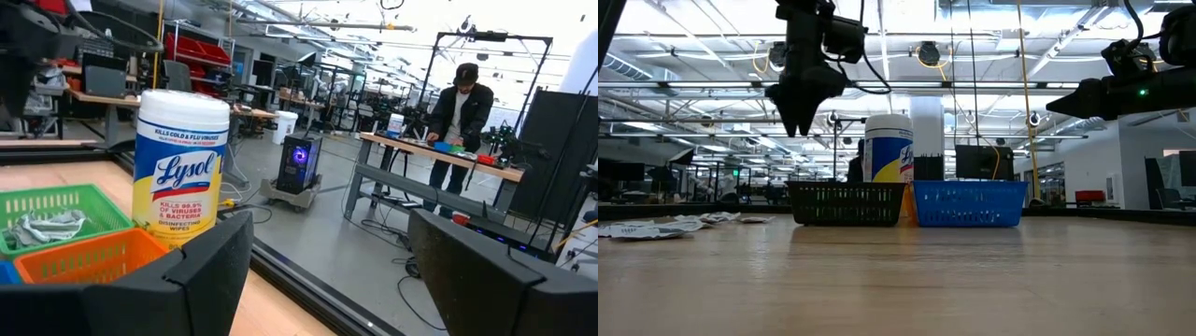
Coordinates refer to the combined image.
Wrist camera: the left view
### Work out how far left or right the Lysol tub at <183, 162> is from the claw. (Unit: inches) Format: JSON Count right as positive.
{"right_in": -5.6}

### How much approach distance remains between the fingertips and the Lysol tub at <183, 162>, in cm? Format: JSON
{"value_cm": 22.3}

